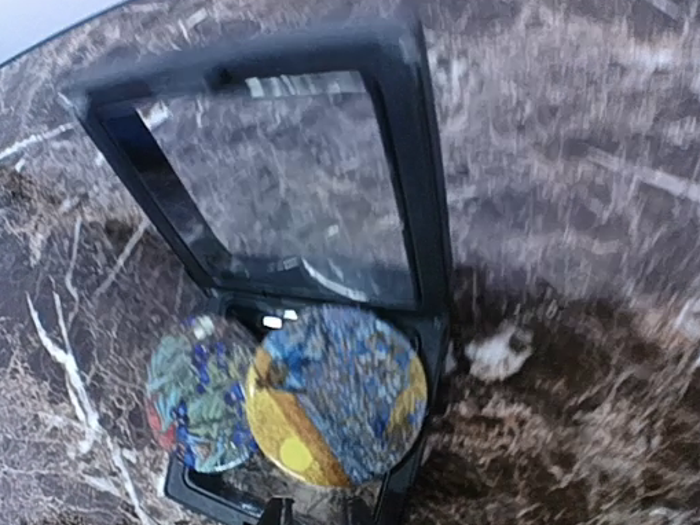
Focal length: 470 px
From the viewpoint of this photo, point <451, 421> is eleven centimetres away.
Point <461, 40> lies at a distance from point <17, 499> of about twenty-six centimetres.
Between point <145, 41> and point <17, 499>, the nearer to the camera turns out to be point <17, 499>.
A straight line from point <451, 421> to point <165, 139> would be nine centimetres long.
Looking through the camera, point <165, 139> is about eight centimetres away.
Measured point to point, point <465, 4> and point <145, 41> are fifteen centimetres apart.
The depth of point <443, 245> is nine centimetres.
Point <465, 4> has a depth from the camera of fourteen centimetres.
